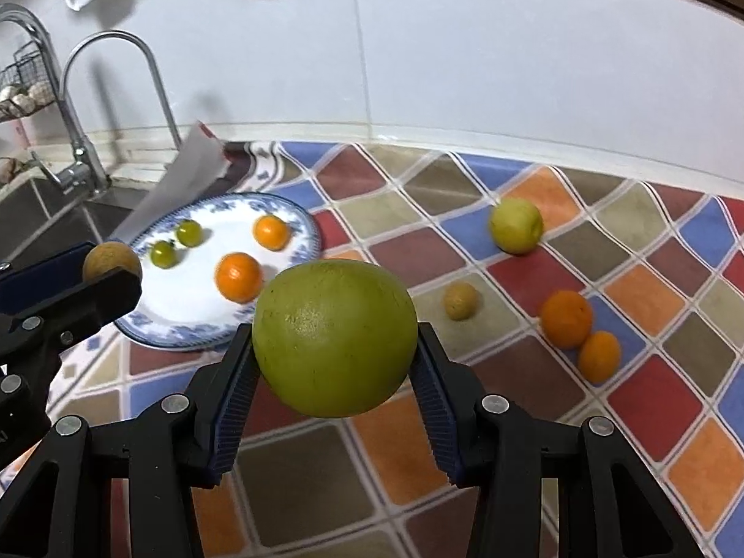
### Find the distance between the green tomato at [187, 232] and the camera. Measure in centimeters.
About 36.6 cm

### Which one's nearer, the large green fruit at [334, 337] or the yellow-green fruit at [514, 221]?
The large green fruit

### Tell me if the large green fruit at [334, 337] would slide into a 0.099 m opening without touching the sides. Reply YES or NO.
YES

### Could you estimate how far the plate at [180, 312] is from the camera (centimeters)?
About 30.0 cm

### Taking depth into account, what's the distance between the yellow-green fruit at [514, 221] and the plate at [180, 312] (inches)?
About 11.4 in

